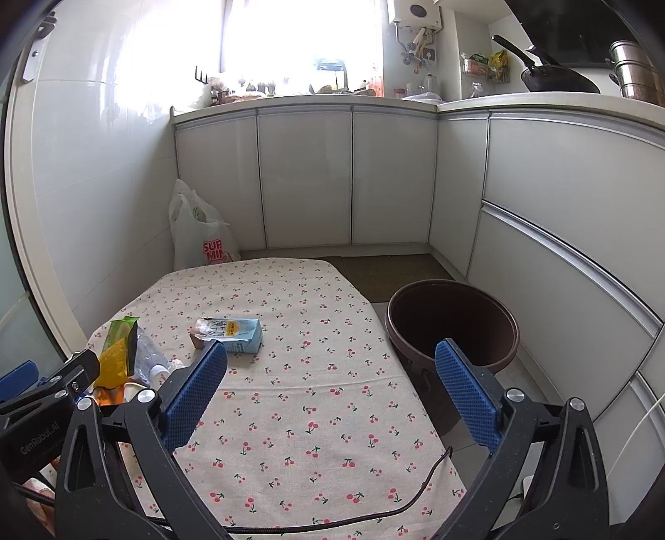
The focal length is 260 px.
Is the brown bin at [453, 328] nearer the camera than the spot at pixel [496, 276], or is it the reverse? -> The brown bin at [453, 328].
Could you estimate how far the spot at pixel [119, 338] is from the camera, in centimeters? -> 30.4 cm.
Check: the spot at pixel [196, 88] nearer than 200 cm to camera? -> Yes.
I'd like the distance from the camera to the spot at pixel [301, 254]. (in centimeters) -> 124.5 cm.
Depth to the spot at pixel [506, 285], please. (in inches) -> 26.2 in.
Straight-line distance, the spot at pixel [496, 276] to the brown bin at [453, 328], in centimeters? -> 32.7 cm.
